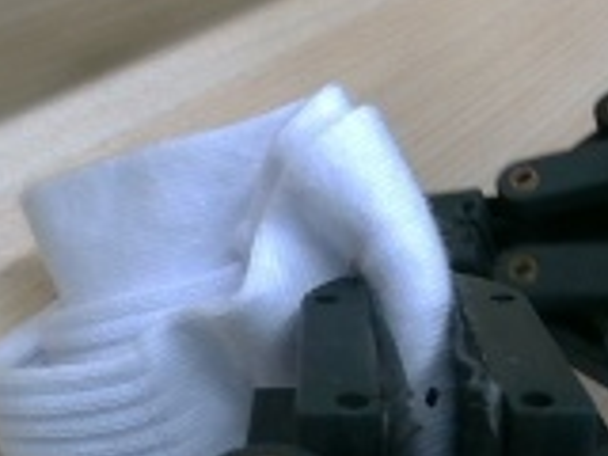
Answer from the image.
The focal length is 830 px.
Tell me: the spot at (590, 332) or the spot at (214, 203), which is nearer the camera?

spot at (214, 203)

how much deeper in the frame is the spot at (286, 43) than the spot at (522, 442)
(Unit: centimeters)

12.1

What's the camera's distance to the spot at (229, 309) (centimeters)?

9.9

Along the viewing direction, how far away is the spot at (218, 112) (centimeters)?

17.9

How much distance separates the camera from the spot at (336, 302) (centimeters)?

9.7

